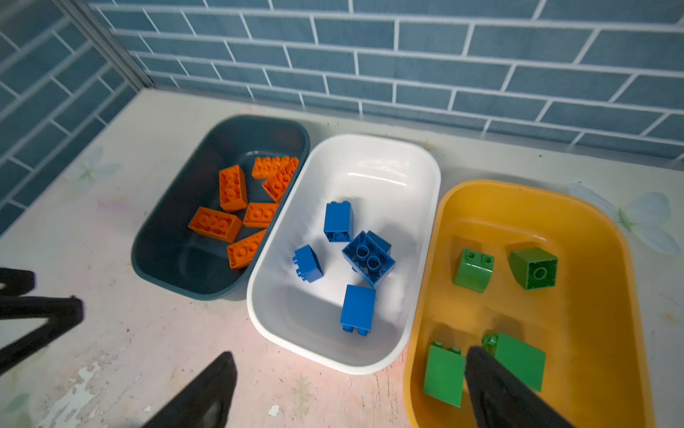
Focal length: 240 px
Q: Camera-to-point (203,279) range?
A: about 323 mm
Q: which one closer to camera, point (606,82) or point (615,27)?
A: point (615,27)
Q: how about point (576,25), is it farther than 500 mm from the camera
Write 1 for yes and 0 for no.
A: 0
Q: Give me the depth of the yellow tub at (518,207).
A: about 271 mm
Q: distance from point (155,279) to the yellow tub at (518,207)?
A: about 409 mm
